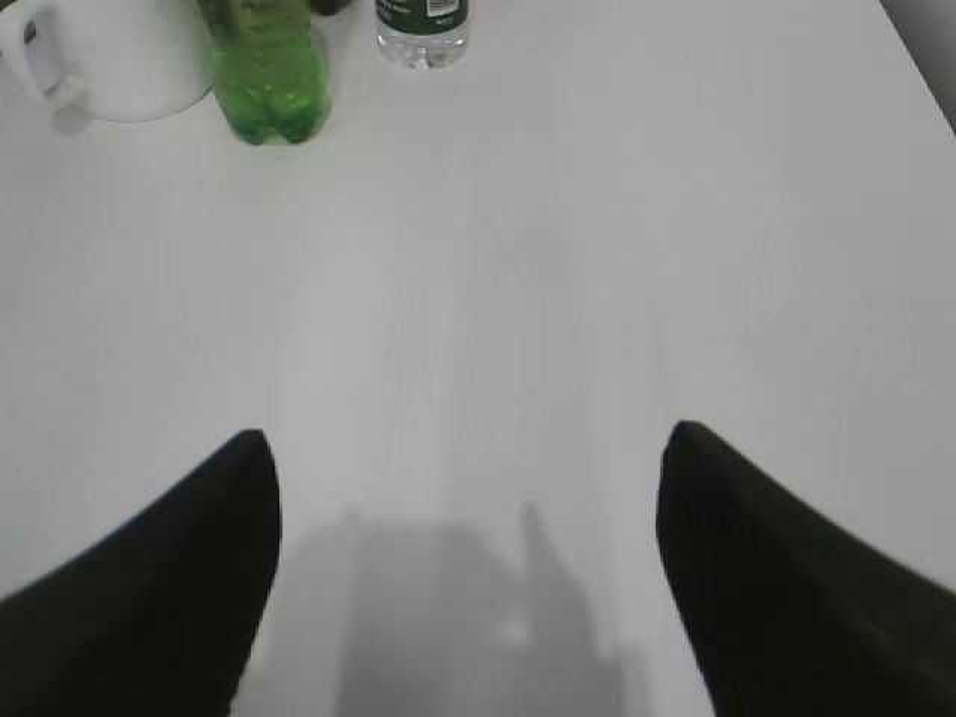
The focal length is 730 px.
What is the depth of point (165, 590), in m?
0.080
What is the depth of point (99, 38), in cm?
35.8
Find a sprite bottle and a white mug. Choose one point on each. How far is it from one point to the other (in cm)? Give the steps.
Sprite bottle: pixel (271, 76), depth ~ 36.6 cm
White mug: pixel (112, 61), depth ~ 37.2 cm
Difference in the image plane ~ 8.2 cm
Depth difference = 37.2 - 36.6 = 0.6 cm
Distance = sqrt(difference in the image plane**2 + depth difference**2) = sqrt(8.2**2 + 0.6**2) = 8.2 cm
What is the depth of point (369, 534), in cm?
28.2
